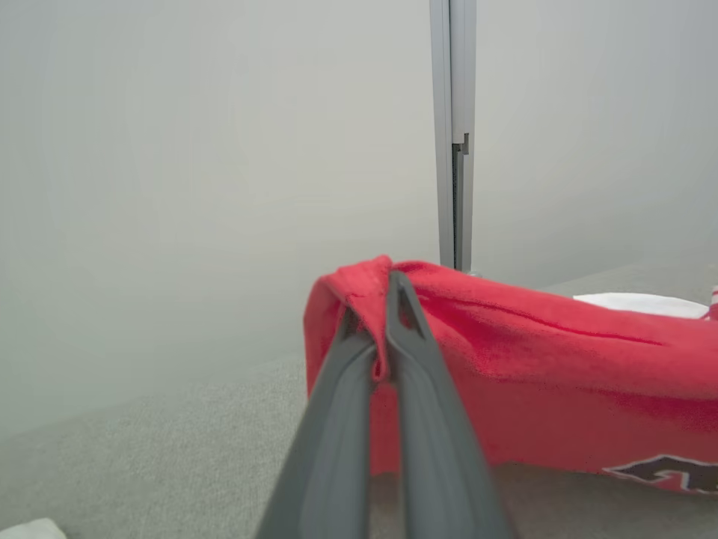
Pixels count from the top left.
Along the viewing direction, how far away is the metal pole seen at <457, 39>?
0.530 metres
